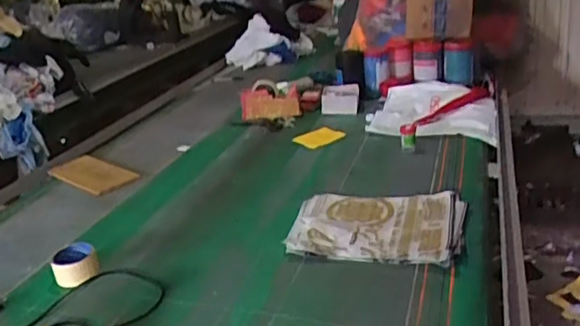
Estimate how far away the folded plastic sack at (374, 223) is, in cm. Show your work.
Edges: (294, 221), (463, 230)
Physical size ≈ 35.2 cm
Size in pixels = √((463 − 294)² + (230 − 221)²) = 169 px
Focal length ≈ 570 px
Depth = focal length × physical size ÷ size in pixels = 570 × 35.2 ÷ 169 = 118.7 cm
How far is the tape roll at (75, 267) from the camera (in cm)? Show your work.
Edges: (52, 272), (97, 257)
Physical size ≈ 9.5 cm
Size in pixels = √((97 − 52)² + (272 − 257)²) = 47 px
Depth = focal length × physical size ÷ size in pixels = 570 × 9.5 ÷ 47 = 115.2 cm
